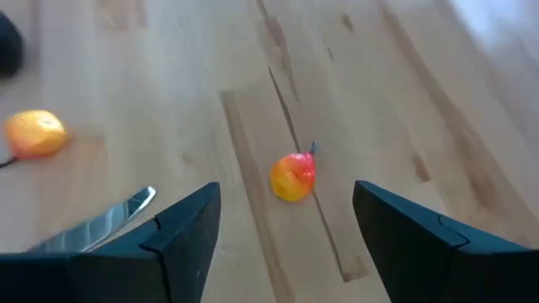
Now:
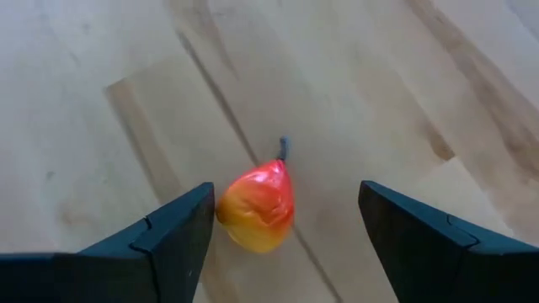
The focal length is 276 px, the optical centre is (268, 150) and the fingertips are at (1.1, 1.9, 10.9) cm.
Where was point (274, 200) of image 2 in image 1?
[304, 169]
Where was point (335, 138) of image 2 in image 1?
[350, 150]
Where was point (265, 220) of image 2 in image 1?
[298, 179]
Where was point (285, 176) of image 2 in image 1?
[312, 161]
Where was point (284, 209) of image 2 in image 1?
[309, 176]
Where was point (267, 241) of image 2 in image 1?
[295, 193]
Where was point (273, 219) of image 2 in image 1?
[302, 179]
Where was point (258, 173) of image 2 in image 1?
[298, 154]
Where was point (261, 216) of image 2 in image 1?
[296, 176]
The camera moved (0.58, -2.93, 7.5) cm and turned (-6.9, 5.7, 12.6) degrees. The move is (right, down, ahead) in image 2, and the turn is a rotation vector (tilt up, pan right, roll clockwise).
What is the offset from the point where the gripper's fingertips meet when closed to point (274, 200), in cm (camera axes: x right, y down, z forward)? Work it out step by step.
Same point in image 1: (304, 169)
Lens distortion: small
Without the rotation = (304, 169) rotated by (6.9, -5.7, -12.6) degrees = (276, 131)
Shift in y = 131 - 200 = -69 px
Pixels from centre = 131 - 150 = -19 px
Depth = (focal length * move down - pixels from centre * move ahead) / shift = (276 * (-2.93) - (-19) * 7.5) / (-69) = (-808.68 - (-142.5)) / (-69) = -666.18 / (-69) = 9.7 cm
Right of the camera = (x - centre x) * depth / focal length = (274 - 268) * 9.7 / 276 = 0.2 cm
Down from the camera = (y - centre y) * depth / focal length = (200 - 150) * 9.7 / 276 = 1.8 cm
From the fingertips = (right, down, depth) - fingertips = (0.2, 1.8, 9.7) - (1.1, 1.9, 10.9) = (-0.9, -0.1, -1.2) cm
Between the fingers? yes
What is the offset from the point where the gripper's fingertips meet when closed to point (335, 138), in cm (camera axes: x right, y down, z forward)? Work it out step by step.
Same point in image 1: (350, 150)
Lens distortion: small
Without the rotation = (350, 150) rotated by (6.9, -5.7, -12.6) degrees = (316, 102)
Shift in y = 102 - 138 = -36 px
Pixels from centre = 102 - 150 = -48 px
Depth = (focal length * move down - pixels from centre * move ahead) / shift = (276 * (-2.93) - (-48) * 7.5) / (-36) = (-808.68 - (-360)) / (-36) = -448.68 / (-36) = 12.5 cm
Right of the camera = (x - centre x) * depth / focal length = (335 - 268) * 12.5 / 276 = 3.0 cm
Down from the camera = (y - centre y) * depth / focal length = (138 - 150) * 12.5 / 276 = -0.5 cm
From the fingertips = (right, down, depth) - fingertips = (3.0, -0.5, 12.5) - (1.1, 1.9, 10.9) = (1.9, -2.4, 1.6) cm
Between the fingers? no
